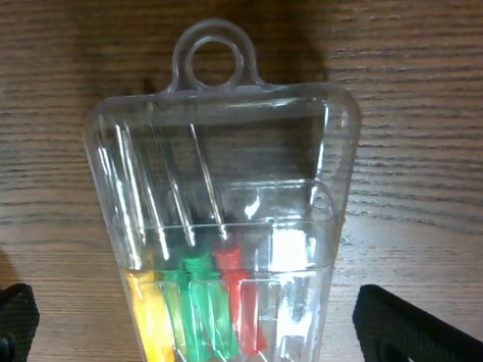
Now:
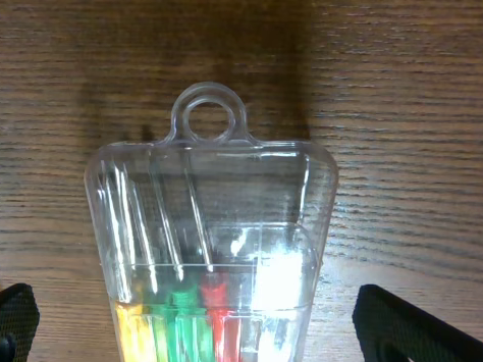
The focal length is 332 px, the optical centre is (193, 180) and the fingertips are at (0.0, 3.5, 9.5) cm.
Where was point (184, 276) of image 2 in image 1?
[195, 240]
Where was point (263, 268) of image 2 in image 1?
[280, 230]
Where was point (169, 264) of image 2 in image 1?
[179, 226]
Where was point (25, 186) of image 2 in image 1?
[25, 154]
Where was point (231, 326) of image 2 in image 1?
[248, 291]
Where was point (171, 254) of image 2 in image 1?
[180, 215]
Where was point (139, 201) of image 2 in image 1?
[143, 161]
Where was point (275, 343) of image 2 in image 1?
[296, 307]
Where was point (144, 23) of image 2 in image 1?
out of view
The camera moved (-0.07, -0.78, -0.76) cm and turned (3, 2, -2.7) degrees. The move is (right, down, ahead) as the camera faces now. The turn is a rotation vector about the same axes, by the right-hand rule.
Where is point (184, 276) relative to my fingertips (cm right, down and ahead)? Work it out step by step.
In image 1: (195, 240)
Lens distortion: small
Without the rotation = (195, 240) rotated by (-3, -2, 2.7) degrees = (180, 258)
Disparity in y = 258 − 276 = -18 px
Pixels from centre = 258 − 180 = 78 px
Depth = (focal length × move down − pixels from centre × move ahead) / disparity = (332 × (-0.78) − 78 × (-0.76)) / (-18) = (-258.96 − (-59.28)) / (-18) = -199.68 / (-18) = 11.1 cm
Right of the camera = (x − centre x) × depth / focal length = (184 − 193) × 11.1 / 332 = -0.3 cm
Down from the camera = (y − centre y) × depth / focal length = (276 − 180) × 11.1 / 332 = 3.2 cm
Offset = (right, down, depth) − fingertips = (-0.3, 3.2, 11.1) − (0.0, 3.5, 9.5) = (-0.3, -0.3, 1.6) cm
Would closing now pinch that exact spot? no
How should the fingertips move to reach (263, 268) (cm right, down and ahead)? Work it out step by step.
In image 1: (280, 230)
Lens distortion: small
Without the rotation = (280, 230) rotated by (-3, -2, 2.7) degrees = (266, 251)
Disparity in y = 251 − 268 = -17 px
Pixels from centre = 251 − 180 = 71 px
Depth = (focal length × move down − pixels from centre × move ahead) / disparity = (332 × (-0.78) − 71 × (-0.76)) / (-17) = (-258.96 − (-53.96)) / (-17) = -205 / (-17) = 12.1 cm
Right of the camera = (x − centre x) × depth / focal length = (263 − 193) × 12.1 / 332 = 2.6 cm
Down from the camera = (y − centre y) × depth / focal length = (268 − 180) × 12.1 / 332 = 3.2 cm
Offset = (right, down, depth) − fingertips = (2.6, 3.2, 12.1) − (0.0, 3.5, 9.5) = (2.6, -0.3, 2.6) cm
Would closing now pinch that exact spot? no
